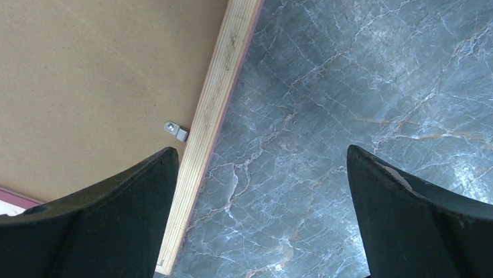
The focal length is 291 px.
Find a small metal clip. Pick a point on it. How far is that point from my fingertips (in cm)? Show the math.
Where the fingertips would meet: pixel (261, 154), depth ~ 14.9 cm
Small metal clip: pixel (175, 131), depth ~ 18.4 cm
Ahead = object depth - fingertip depth = 18.4 - 14.9 = 3.5 cm
Right of the fingertips ~ -5.5 cm
Down from the fingertips ~ -1.0 cm
Straight-line distance = sqrt(ahead**2 + right**2 + down**2) = sqrt(3.5**2 + (-5.5)**2 + (-1.0)**2) = 6.6 cm
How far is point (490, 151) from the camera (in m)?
0.178
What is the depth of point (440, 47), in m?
0.160
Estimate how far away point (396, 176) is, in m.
0.099
